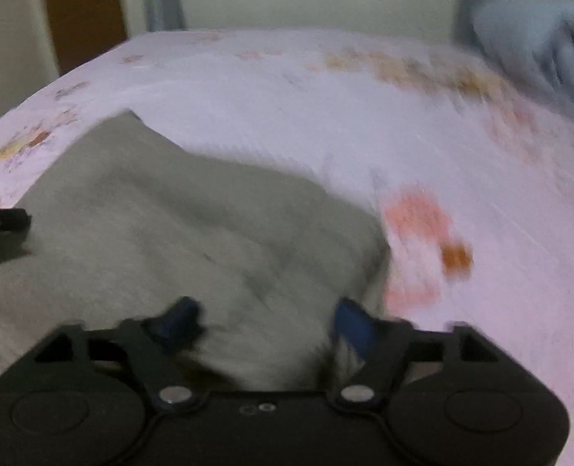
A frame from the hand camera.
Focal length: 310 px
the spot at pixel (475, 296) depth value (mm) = 187
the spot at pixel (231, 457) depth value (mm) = 40
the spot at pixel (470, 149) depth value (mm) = 330
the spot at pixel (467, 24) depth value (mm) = 1117
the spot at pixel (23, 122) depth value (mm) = 492
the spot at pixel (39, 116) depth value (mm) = 497
